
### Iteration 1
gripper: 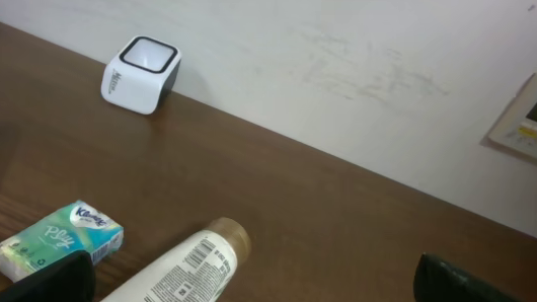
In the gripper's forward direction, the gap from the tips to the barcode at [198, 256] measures 5.1 inches.

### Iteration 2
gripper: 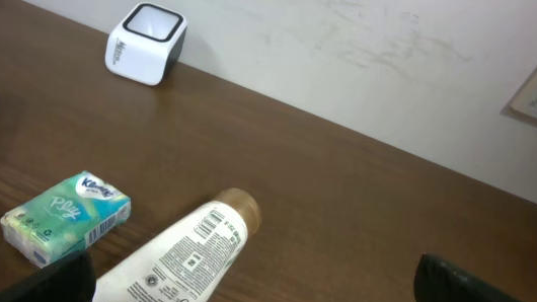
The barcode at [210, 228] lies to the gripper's left.

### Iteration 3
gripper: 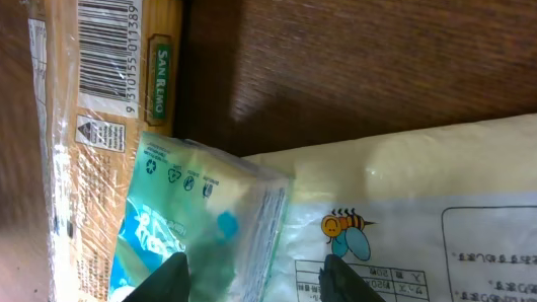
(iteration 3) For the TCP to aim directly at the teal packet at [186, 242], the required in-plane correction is 0.7 inches to the left and 0.4 inches up.

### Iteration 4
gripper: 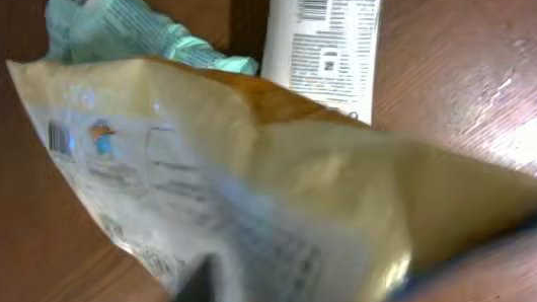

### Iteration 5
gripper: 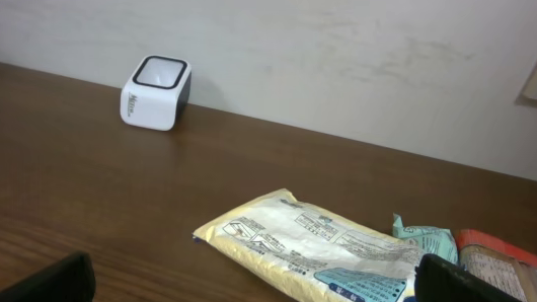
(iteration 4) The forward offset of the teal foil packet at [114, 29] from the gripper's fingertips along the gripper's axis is 4.7 inches.
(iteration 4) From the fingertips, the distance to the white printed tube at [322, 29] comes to 4.3 inches.
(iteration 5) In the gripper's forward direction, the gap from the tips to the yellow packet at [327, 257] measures 6.0 inches.
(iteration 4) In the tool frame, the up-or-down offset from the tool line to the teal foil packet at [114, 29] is 2.2 inches up.
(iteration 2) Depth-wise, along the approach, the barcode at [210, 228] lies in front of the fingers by 5.2 inches.
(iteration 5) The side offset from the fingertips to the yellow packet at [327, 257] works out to 2.6 inches to the right.
